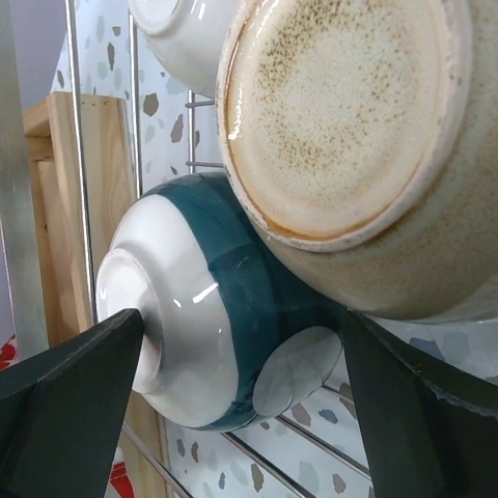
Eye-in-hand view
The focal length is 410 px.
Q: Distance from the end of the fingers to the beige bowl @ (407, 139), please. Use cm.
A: 9.9
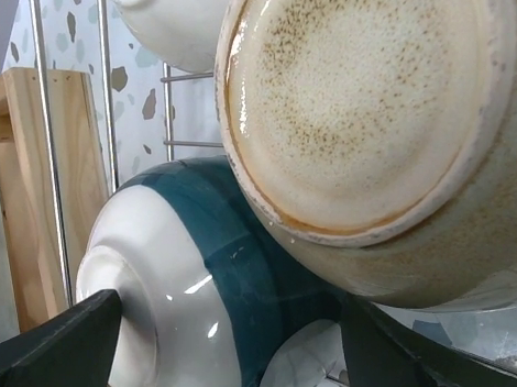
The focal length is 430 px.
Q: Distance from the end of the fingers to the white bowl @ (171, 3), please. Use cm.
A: 10.3
